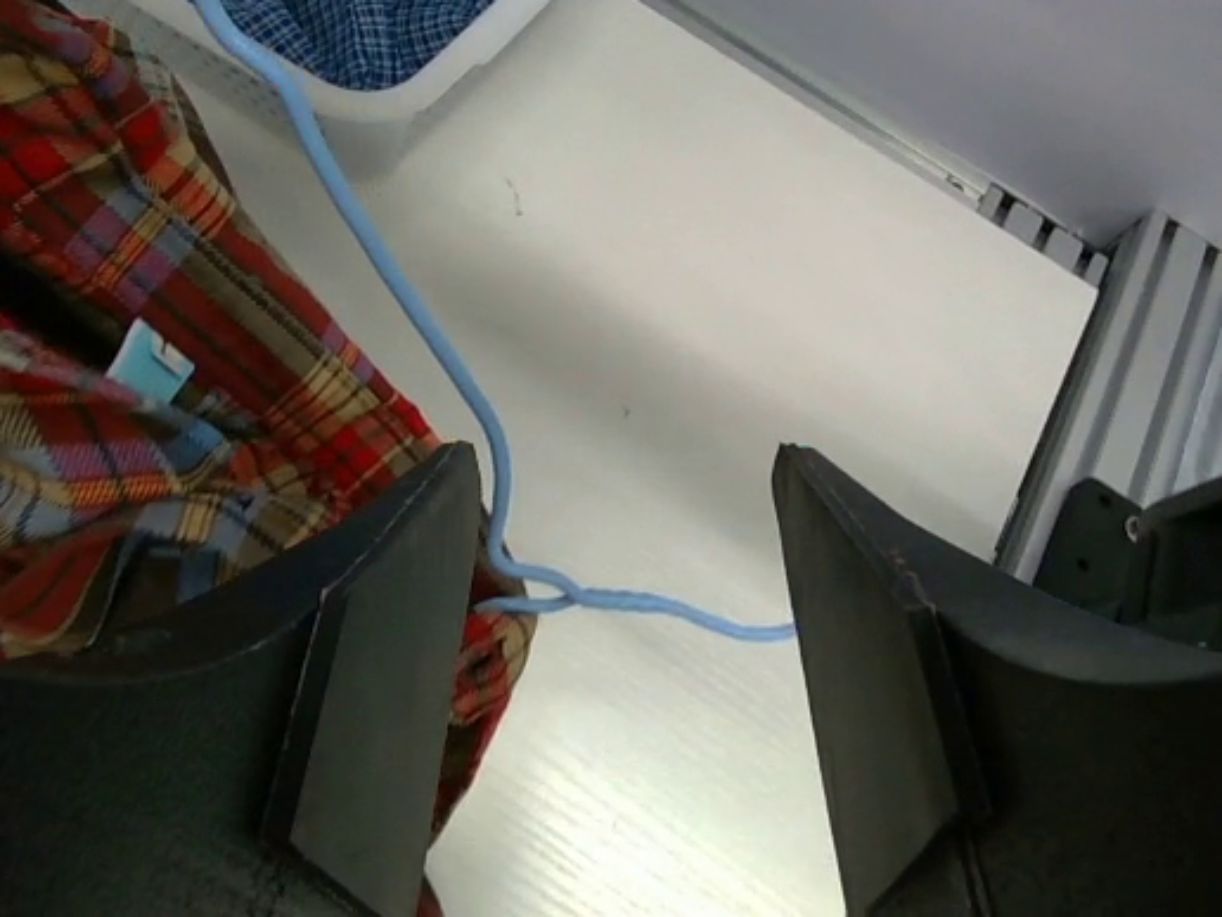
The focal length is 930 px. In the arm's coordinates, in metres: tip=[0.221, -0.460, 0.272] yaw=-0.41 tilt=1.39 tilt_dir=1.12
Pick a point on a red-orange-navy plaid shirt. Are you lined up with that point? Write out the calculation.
Red-orange-navy plaid shirt: at (27, 465)
Spot straight below the gripper: (486, 716)
Offset right in the image ~ -0.109 m
Offset up in the image ~ 0.012 m
Image right, in the arm's axes = (cos(yaw), sin(yaw)) = (cos(-0.41), sin(-0.41)) = (0.917, -0.399)
Image up, in the arm's axes = (-sin(yaw), cos(yaw)) = (0.399, 0.917)
Move = offset right * image right + offset up * image up = -0.109 * (0.917, -0.399) + 0.012 * (0.399, 0.917) = (-0.095, 0.054) m
Target = tip + move = (0.221, -0.460) + (-0.095, 0.054) = (0.126, -0.406) m
Length of the move = sqrt((-0.095)**2 + 0.054**2) = 0.109 m
Lined up (within 0.02 m)? 0.109 >= 0.02, so no
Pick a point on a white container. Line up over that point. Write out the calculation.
White container: at (368, 124)
Spot straight below the gripper: (486, 716)
Offset right in the image ~ -0.074 m
Offset up in the image ~ 0.203 m
Image right, in the arm's axes = (cos(yaw), sin(yaw)) = (cos(-0.41), sin(-0.41)) = (0.917, -0.399)
Image up, in the arm's axes = (-sin(yaw), cos(yaw)) = (0.399, 0.917)
Move = offset right * image right + offset up * image up = -0.074 * (0.917, -0.399) + 0.203 * (0.399, 0.917) = (0.013, 0.216) m
Target = tip + move = (0.221, -0.460) + (0.013, 0.216) = (0.234, -0.244) m
Length of the move = sqrt(0.013**2 + 0.216**2) = 0.216 m
Lined up before the move (within 0.02 m)? 0.216 >= 0.02, so no
